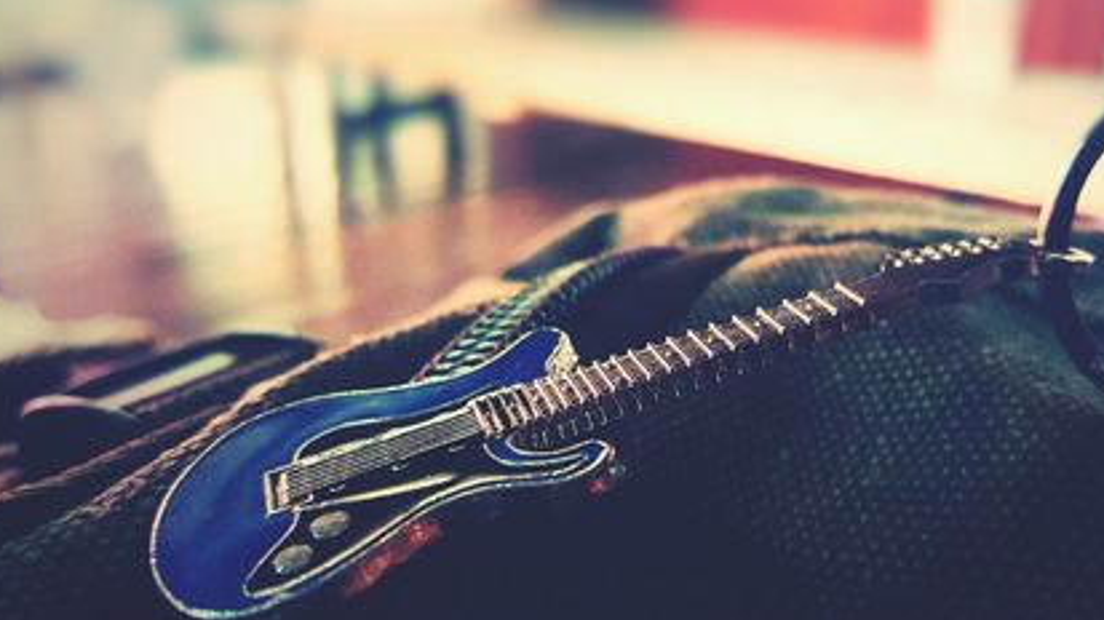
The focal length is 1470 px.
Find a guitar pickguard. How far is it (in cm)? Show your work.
Pixel: (407, 503)
Opposite edges: (247, 581), (605, 442)
Size in the image = sqrt((605 - 247)**2 + (581 - 442)**2) = 384 px
True size ~ 2.2 cm
Depth = focal length * true size / size in the image = 1470 * 2.2 / 384 = 8.4 cm
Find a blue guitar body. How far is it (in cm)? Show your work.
Pixel: (354, 511)
Opposite edges: (156, 565), (573, 362)
Size in the image = sqrt((573 - 156)**2 + (565 - 362)**2) = 464 px
True size ~ 2.7 cm
Depth = focal length * true size / size in the image = 1470 * 2.7 / 464 = 8.6 cm
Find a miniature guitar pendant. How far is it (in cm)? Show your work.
Pixel: (479, 431)
Opposite edges: (151, 551), (1073, 255)
Size in the image = sqrt((1073 - 151)**2 + (551 - 255)**2) = 968 px
True size ~ 5.8 cm
Depth = focal length * true size / size in the image = 1470 * 5.8 / 968 = 8.8 cm
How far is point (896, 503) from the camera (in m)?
0.093
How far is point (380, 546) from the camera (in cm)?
8.2
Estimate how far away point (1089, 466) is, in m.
0.089
